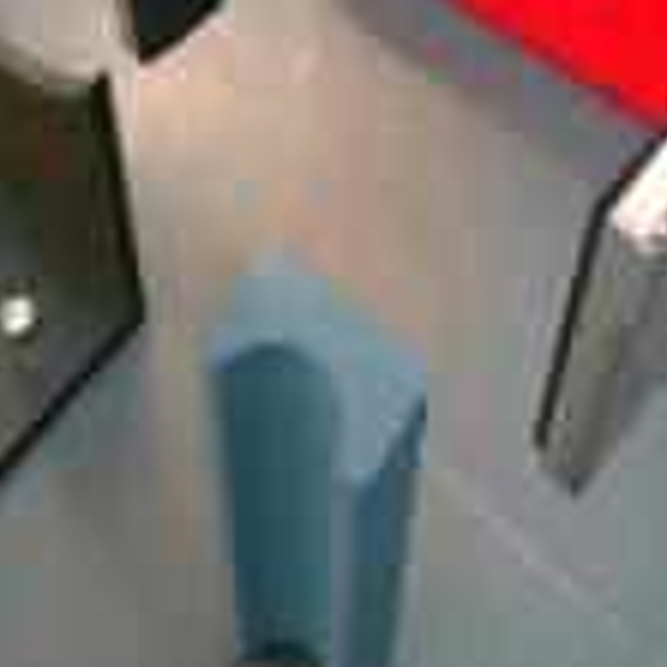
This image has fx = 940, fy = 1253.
point [471, 21] further from lens than point [327, 441] Yes
Using depth, how far is point [327, 441] from point [273, 153]? 0.166 metres
What's the z-distance of point [111, 345] from the camera? 0.288 metres
I want to know how far point [3, 573] is from the camera. 0.256 metres
Estimate the distance from the camera to point [153, 657]. 0.246 metres
Tell me the distance between point [471, 21] and point [3, 573]. 0.231 metres
